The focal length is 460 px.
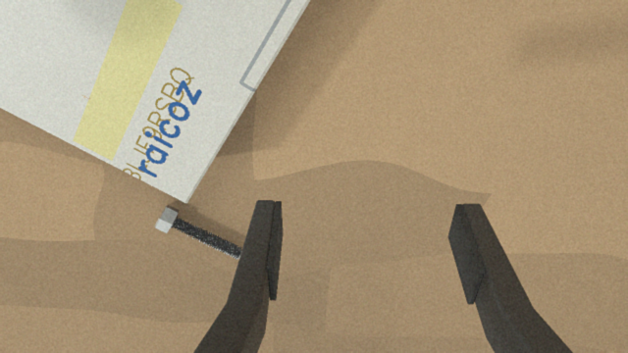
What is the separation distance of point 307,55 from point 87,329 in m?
0.18

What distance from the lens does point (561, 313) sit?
0.21 metres

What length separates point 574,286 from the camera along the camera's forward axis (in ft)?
0.65

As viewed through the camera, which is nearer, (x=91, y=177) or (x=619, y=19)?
(x=619, y=19)

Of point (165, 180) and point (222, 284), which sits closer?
point (165, 180)

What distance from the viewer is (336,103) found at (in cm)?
15.9

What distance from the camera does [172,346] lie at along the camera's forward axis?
0.24m

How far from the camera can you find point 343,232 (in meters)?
0.19

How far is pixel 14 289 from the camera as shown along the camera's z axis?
0.729 feet

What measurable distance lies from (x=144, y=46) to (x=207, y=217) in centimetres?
8.5

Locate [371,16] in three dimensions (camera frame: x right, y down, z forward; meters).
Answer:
(0.018, -0.049, 0.142)

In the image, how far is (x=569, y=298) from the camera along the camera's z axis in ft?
0.66

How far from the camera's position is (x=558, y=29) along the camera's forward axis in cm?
14.1

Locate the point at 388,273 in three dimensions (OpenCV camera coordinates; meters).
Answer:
(0.032, 0.042, 0.200)

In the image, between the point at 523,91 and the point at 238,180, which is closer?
the point at 523,91

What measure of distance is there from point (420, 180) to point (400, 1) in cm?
6.6

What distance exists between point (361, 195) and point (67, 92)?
0.10 m
